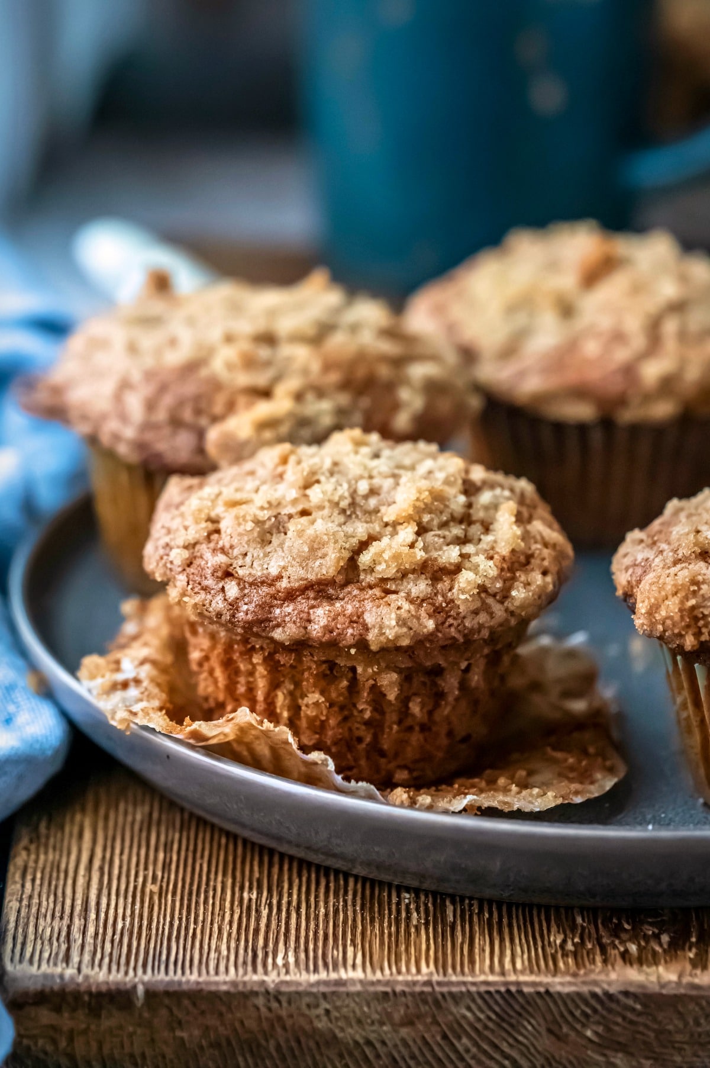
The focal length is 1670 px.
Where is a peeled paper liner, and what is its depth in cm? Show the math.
Location: (515, 761)
Edges: (83, 684), (622, 761)
Span in pixels = sqrt((622 - 83)^2 + (761 - 684)^2) = 544 px
Physical span ≈ 10.2 cm
Depth = focal length * physical span / span in pixels = 1670 * 10.2 / 544 = 31.3 cm
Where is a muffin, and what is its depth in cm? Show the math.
Location: (235, 386)
Edges: (33, 411), (453, 350)
Span in pixels = sqrt((453 - 33)^2 + (411 - 350)^2) = 424 px
Physical span ≈ 9.3 cm
Depth = focal length * physical span / span in pixels = 1670 * 9.3 / 424 = 36.6 cm
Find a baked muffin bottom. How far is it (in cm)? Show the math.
Location: (362, 700)
Edges: (192, 674), (497, 719)
Span in pixels = sqrt((497 - 192)^2 + (719 - 674)^2) = 308 px
Physical span ≈ 5.7 cm
Depth = focal length * physical span / span in pixels = 1670 * 5.7 / 308 = 30.9 cm
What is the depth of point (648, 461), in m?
0.401
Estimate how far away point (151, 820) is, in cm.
31.6
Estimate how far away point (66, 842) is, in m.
0.311
